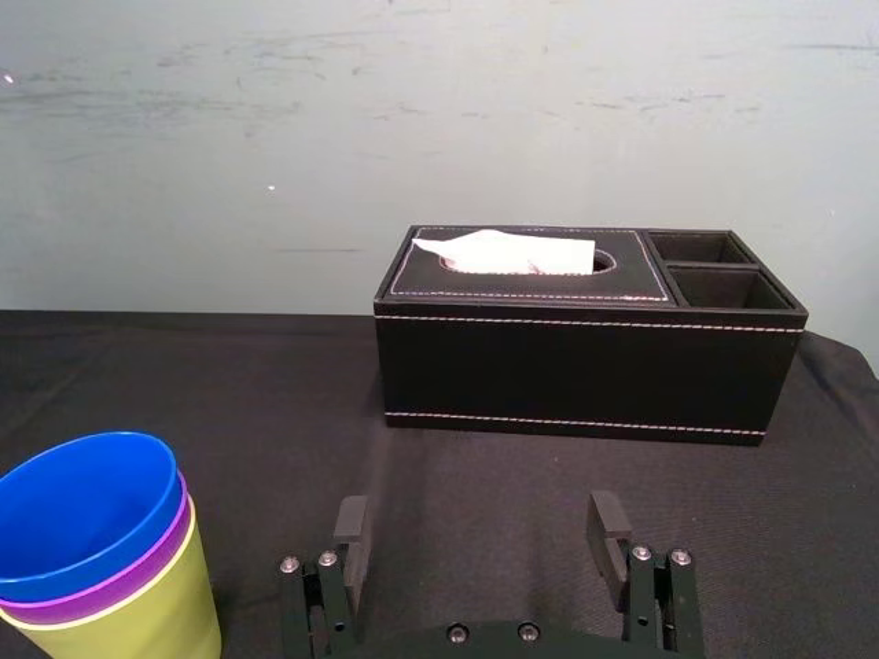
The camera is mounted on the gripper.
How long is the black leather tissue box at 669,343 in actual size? 234mm
